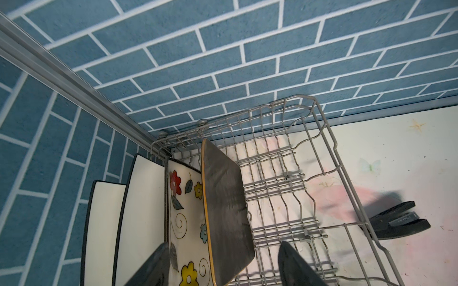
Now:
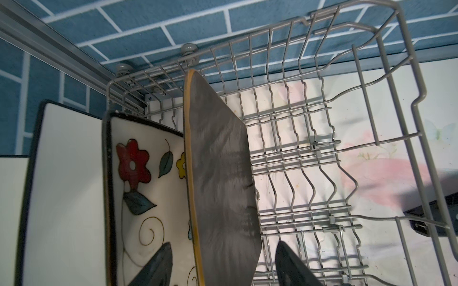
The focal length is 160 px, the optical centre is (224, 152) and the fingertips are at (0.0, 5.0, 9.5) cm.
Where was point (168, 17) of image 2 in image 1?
[192, 108]
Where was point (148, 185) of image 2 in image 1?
[180, 196]
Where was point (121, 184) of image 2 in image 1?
[170, 191]
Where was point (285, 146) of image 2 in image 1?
[268, 180]
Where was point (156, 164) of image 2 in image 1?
[183, 185]
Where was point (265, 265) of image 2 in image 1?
[259, 273]
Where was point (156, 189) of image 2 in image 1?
[183, 199]
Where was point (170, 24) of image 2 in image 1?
[192, 111]
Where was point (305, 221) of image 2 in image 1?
[286, 234]
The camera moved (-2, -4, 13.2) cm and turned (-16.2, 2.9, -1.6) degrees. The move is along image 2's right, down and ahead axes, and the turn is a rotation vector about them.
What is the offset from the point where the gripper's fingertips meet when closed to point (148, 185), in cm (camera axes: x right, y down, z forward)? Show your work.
Same point in image 1: (180, 196)
Lens distortion: small, but non-square pixels can throw off triangulation
Depth ≈ 15.1 cm
Right of the camera ≈ -7.1 cm
Down from the camera ≈ 2.9 cm
Offset = (right, down, depth) - fingertips = (-7.1, 2.9, 15.1) - (0.0, 5.0, 9.5) = (-7.1, -2.1, 5.6) cm
Between the fingers? no
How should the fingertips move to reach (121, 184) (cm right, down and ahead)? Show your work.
Same point in image 1: (170, 191)
Lens distortion: small
Without the rotation = (170, 191) rotated by (16.2, -2.9, 1.6) degrees = (162, 144)
Disparity in x = 162 - 121 = 41 px
Pixels from centre = 162 - 224 = -62 px
Depth = (focal length × move right - pixels from centre × move ahead) / disparity = (160 × (-2) - (-62) × 13.2) / 41 = (-320 - (-818.4)) / 41 = 498.4 / 41 = 12.2 cm
Right of the camera ≈ -7.8 cm
Down from the camera ≈ 2.2 cm
Offset = (right, down, depth) - fingertips = (-7.8, 2.2, 12.2) - (0.0, 5.0, 9.5) = (-7.8, -2.8, 2.7) cm
Between the fingers? no
